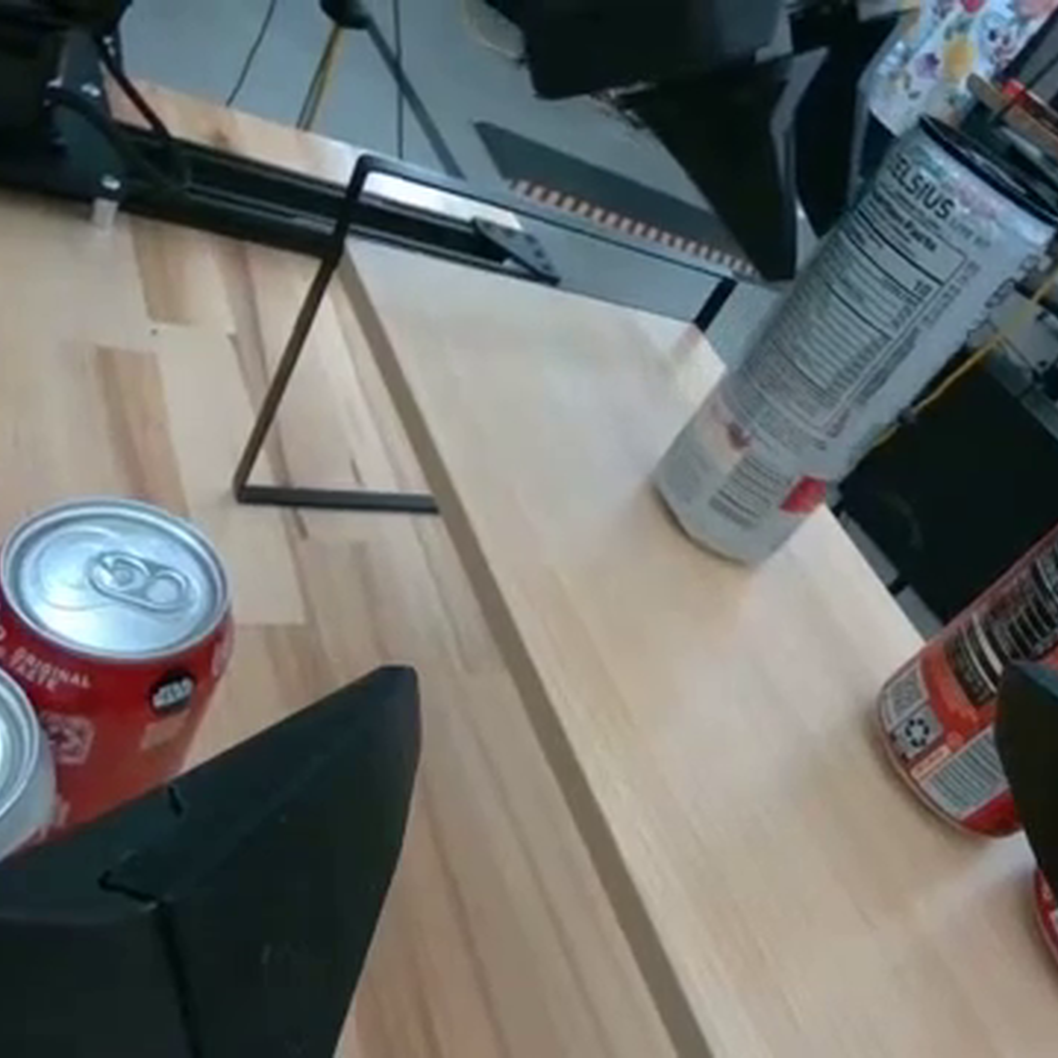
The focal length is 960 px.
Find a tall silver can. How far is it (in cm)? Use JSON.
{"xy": [947, 230], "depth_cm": 26.7}
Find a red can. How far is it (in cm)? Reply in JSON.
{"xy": [98, 603], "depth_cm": 24.0}
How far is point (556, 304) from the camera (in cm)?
43.9
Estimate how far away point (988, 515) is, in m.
2.375
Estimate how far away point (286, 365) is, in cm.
40.9
